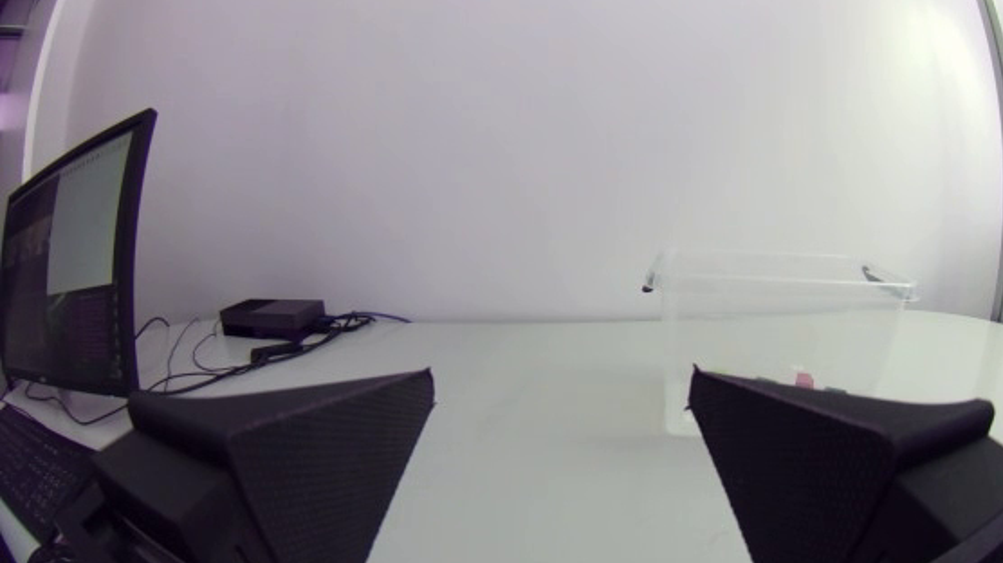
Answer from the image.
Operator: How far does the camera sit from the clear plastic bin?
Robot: The camera is 0.328 m from the clear plastic bin.
